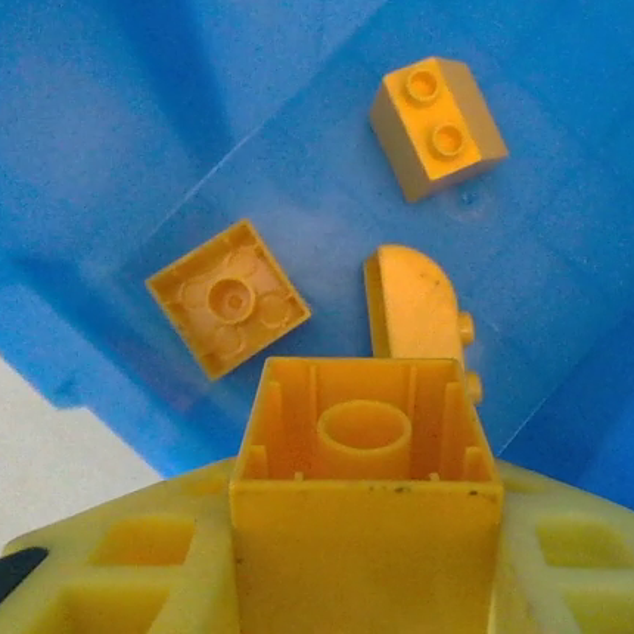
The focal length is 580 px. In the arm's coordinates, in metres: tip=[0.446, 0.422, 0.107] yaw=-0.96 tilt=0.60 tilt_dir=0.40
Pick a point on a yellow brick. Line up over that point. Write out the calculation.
Yellow brick: at (366, 457)
Going straight down, the gripper lands at: (363, 487)
Offset right in the picture ≈ -0.002 m
Offset up in the picture ≈ 0.008 m
Picture right, in the arm's axes = (cos(yaw), sin(yaw)) = (cos(-0.96), sin(-0.96)) = (0.574, -0.819)
Picture up, in the arm's axes = (-sin(yaw), cos(yaw)) = (0.819, 0.574)
Move = offset right · picture right + offset up · picture up = -0.002 · (0.574, -0.819) + 0.008 · (0.819, 0.574) = (0.005, 0.006) m
Target = tip + move = (0.446, 0.422) + (0.005, 0.006) = (0.451, 0.428) m
Length of the move = √(0.005² + 0.006²) = 0.008 m
Already lined up (within 0.02 m)? 0.008 < 0.02, so yes
